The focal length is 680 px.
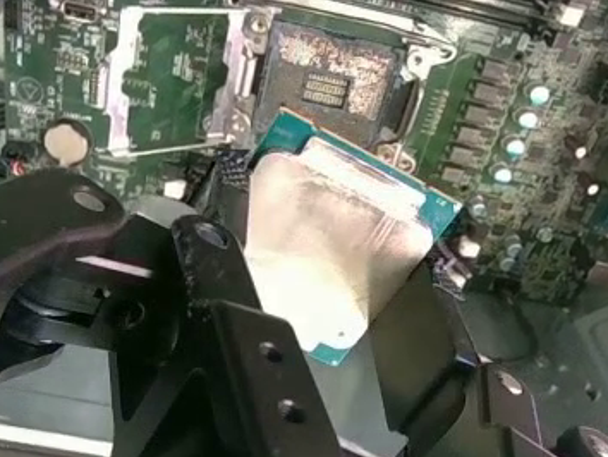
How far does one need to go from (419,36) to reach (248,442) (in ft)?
0.848

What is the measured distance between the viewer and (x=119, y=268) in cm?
10.2

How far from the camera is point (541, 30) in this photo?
0.955 ft

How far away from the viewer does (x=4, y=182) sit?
9.6cm

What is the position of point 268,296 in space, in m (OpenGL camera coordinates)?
(-0.008, -0.015, -0.154)

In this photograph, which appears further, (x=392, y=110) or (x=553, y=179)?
(x=553, y=179)

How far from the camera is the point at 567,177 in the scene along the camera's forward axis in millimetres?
337

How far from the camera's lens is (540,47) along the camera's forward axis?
1.001ft

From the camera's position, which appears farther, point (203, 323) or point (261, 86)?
point (261, 86)

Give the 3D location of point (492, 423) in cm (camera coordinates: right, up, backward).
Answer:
(2.9, -3.0, -10.4)

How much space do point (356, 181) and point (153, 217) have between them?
43mm

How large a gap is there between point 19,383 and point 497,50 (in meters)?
0.238

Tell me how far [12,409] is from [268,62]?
176mm

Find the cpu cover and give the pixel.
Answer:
(124, 79)

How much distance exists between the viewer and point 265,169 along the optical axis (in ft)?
0.454

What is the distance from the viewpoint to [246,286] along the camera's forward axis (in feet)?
0.337

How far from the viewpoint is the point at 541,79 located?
312 mm

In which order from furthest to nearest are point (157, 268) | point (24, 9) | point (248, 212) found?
point (24, 9)
point (248, 212)
point (157, 268)
